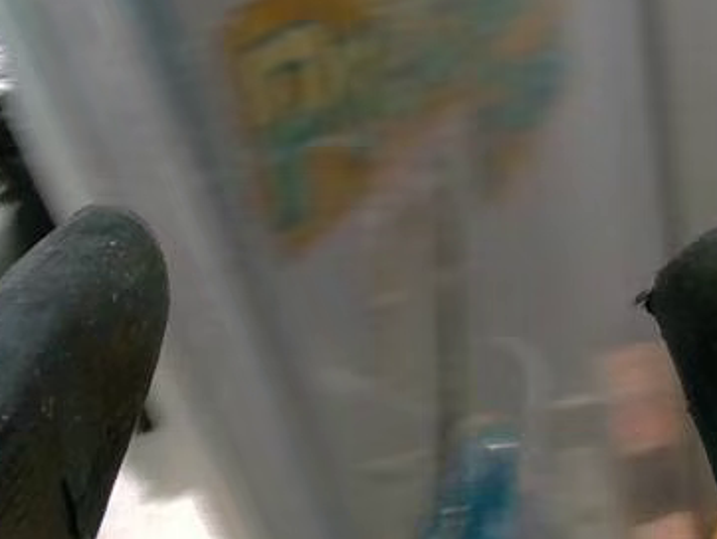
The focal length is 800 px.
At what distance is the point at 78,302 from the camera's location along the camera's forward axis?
0.244 ft

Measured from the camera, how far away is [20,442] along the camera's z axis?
0.064 meters

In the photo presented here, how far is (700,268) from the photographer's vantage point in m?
0.092

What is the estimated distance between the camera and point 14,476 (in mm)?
64

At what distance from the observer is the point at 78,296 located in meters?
0.075

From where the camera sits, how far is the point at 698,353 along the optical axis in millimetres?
89

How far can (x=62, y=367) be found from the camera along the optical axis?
69 millimetres

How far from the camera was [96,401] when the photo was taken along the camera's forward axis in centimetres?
7.6

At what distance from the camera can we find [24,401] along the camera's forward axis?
6.4 cm
